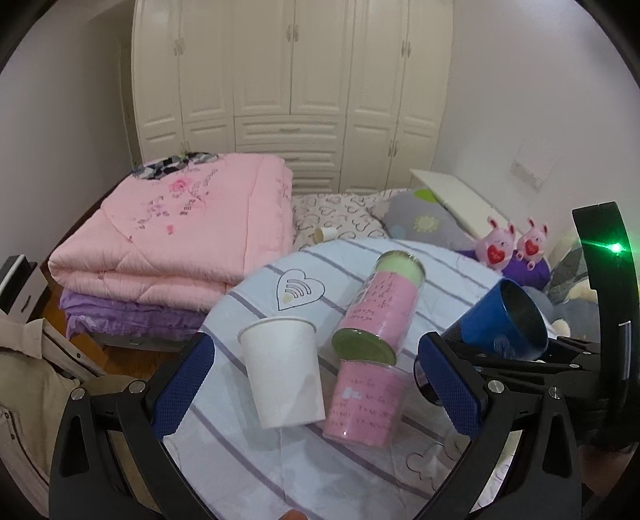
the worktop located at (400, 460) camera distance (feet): 0.5
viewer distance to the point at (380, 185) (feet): 6.2
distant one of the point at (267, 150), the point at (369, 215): point at (267, 150)
